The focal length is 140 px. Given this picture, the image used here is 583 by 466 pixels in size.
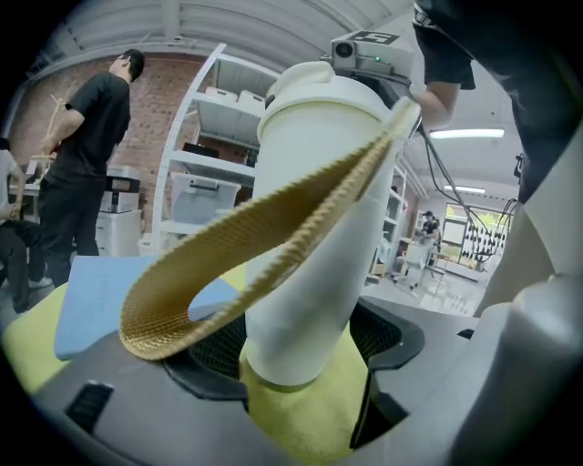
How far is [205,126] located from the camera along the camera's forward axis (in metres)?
0.947

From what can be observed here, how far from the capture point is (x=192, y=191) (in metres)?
0.688

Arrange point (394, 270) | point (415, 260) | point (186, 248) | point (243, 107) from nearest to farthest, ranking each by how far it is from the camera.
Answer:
point (186, 248) → point (243, 107) → point (415, 260) → point (394, 270)

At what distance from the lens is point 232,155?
1.288 meters

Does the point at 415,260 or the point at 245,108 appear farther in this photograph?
the point at 415,260

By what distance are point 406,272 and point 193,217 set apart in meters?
3.212

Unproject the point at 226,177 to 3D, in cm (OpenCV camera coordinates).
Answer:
(-56.2, -44.5, 101.6)

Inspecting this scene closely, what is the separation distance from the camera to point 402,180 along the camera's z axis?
2.055 meters

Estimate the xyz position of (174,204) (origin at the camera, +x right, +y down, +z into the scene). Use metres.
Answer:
(-0.726, -0.168, 0.665)

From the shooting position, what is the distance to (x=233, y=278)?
24.4cm

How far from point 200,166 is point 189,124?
903 mm

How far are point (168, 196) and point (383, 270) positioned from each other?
2939mm

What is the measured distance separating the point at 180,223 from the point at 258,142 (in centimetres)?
105.9

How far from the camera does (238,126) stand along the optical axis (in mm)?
928

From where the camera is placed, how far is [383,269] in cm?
190.2

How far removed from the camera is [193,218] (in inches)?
29.64

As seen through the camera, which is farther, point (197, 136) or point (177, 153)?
point (197, 136)
